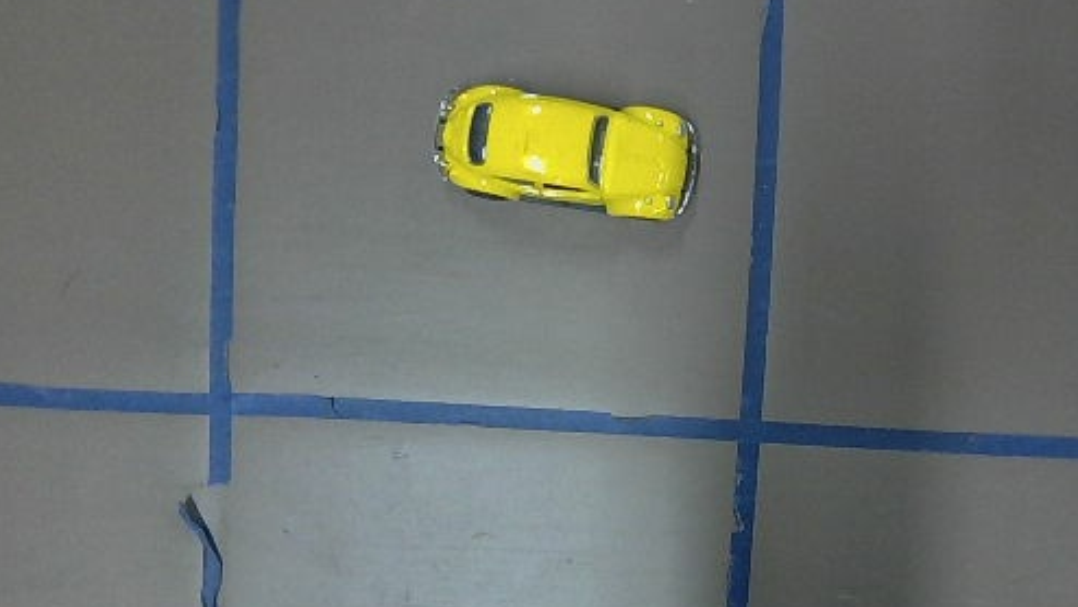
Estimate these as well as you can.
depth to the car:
42.8 cm
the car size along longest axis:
11.5 cm
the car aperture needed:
4.4 cm
